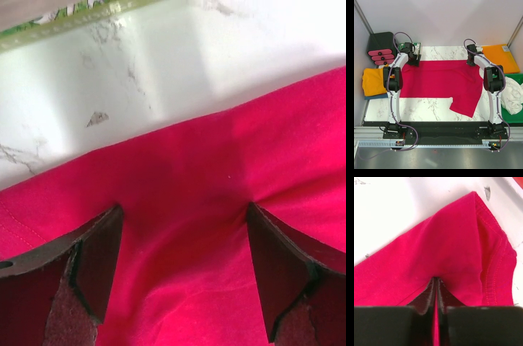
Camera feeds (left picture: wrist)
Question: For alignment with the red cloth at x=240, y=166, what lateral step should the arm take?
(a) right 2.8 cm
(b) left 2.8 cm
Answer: (a)

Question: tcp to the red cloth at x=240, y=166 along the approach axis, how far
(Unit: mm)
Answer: 9 mm

